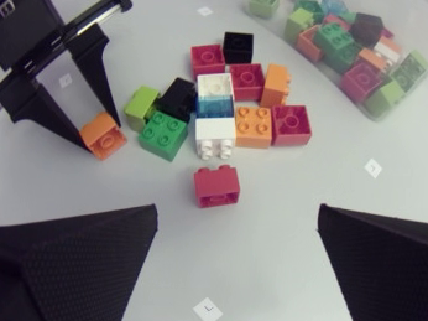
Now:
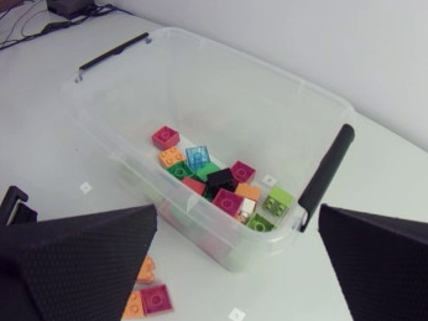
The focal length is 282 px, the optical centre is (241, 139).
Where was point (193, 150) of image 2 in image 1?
[331, 1]
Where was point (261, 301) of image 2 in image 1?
[396, 158]
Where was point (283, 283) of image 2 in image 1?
[416, 147]
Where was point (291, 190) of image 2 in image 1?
[427, 58]
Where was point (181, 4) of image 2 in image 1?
out of view
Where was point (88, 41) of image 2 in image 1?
out of view
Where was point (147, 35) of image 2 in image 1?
out of view
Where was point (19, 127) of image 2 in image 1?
out of view
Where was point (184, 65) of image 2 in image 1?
out of view
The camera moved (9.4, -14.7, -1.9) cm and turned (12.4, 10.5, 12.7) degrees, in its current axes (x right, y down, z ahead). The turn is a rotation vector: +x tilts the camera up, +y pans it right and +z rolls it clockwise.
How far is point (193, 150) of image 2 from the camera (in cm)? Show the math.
In image 1: (331, 1)
Lens distortion: too large to triangulate
Depth by eye ≈ 41.6 cm
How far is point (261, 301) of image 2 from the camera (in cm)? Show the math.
In image 1: (396, 158)
Lens distortion: too large to triangulate
Depth by eye ≈ 29.8 cm
